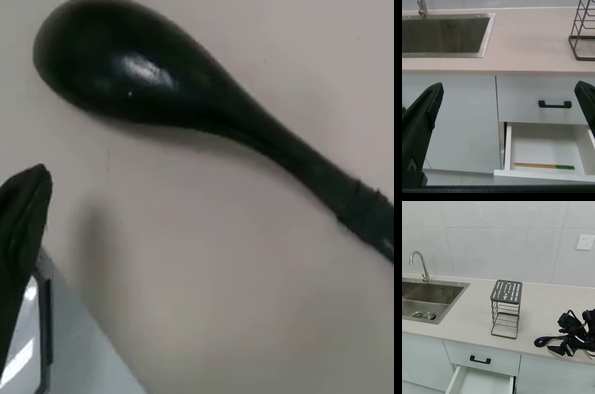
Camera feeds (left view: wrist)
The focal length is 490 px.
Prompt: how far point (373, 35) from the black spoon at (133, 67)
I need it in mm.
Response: Close to 91 millimetres.

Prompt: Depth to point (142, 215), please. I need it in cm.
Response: Close to 15.4 centimetres.

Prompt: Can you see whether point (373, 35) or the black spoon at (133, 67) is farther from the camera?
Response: Probably point (373, 35).

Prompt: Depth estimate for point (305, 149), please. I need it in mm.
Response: Point (305, 149) sits about 150 millimetres away.

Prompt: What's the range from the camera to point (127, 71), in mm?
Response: That's 141 millimetres.

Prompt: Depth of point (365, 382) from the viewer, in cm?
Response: About 15.6 centimetres.

